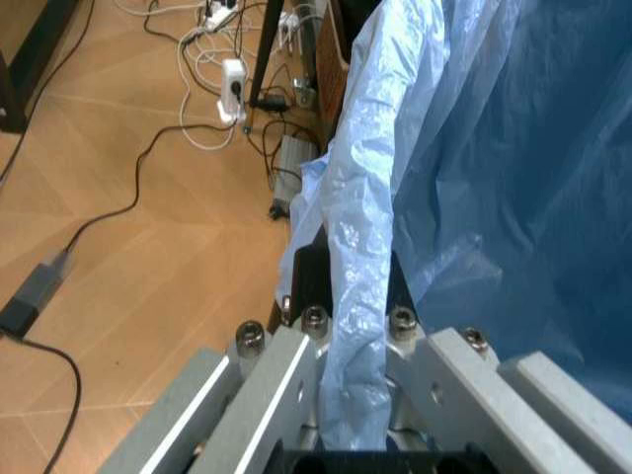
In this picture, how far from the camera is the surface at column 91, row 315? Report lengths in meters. 0.776 m
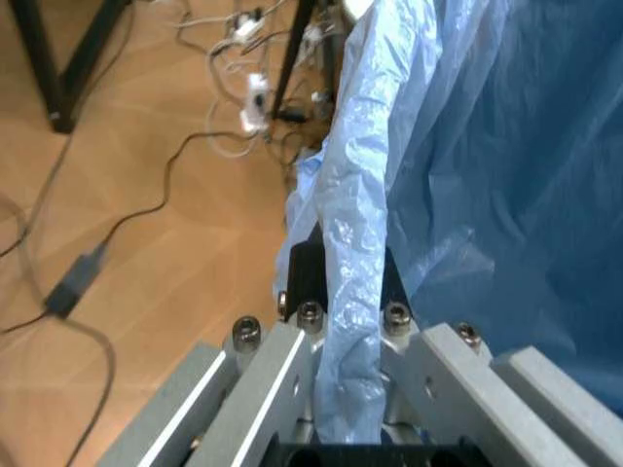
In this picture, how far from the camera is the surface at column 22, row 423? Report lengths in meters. 0.688 m
